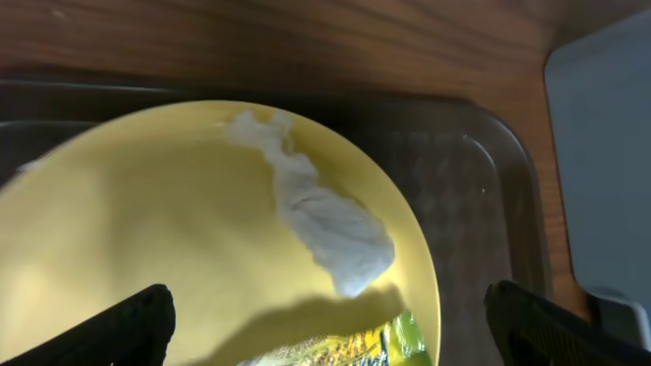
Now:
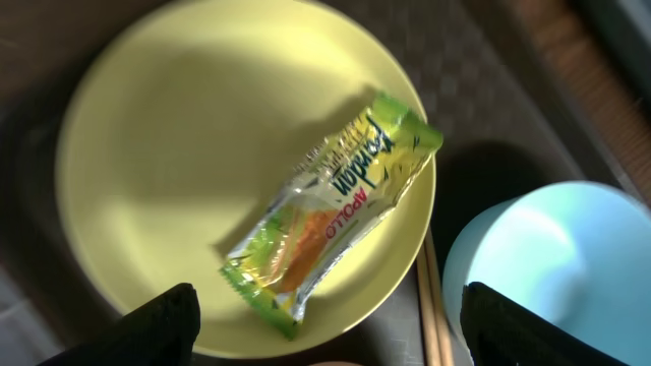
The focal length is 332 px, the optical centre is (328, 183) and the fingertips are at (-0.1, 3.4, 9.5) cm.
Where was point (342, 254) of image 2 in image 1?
out of view
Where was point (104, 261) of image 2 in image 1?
out of view
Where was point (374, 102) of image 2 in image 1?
[396, 319]
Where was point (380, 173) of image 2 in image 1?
out of view
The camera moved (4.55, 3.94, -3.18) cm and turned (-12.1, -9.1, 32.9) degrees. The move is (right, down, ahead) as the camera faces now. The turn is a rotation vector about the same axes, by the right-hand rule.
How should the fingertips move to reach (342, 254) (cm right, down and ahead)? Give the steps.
Same point in image 1: out of view, so can't triangulate
Estimated depth ≈ 17.2 cm
Right of the camera = (x − centre x) × depth ÷ focal length = (342 − 328) × 17.2 ÷ 332 = 0.7 cm
Down from the camera = (y − centre y) × depth ÷ focal length = (254 − 183) × 17.2 ÷ 332 = 3.7 cm
Offset = (right, down, depth) − fingertips = (0.7, 3.7, 17.2) − (-0.1, 3.4, 9.5) = (0.8, 0.3, 7.7) cm
Would closing now pinch that exact spot? no
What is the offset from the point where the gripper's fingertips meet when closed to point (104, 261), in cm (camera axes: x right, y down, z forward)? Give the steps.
Same point in image 1: out of view, so can't triangulate
Estimated depth ≈ 16.1 cm
Right of the camera = (x − centre x) × depth ÷ focal length = (104 − 328) × 16.1 ÷ 332 = -10.9 cm
Down from the camera = (y − centre y) × depth ÷ focal length = (261 − 183) × 16.1 ÷ 332 = 3.8 cm
Offset = (right, down, depth) − fingertips = (-10.9, 3.8, 16.1) − (-0.1, 3.4, 9.5) = (-10.8, 0.4, 6.6) cm
Would closing now pinch that exact spot? no
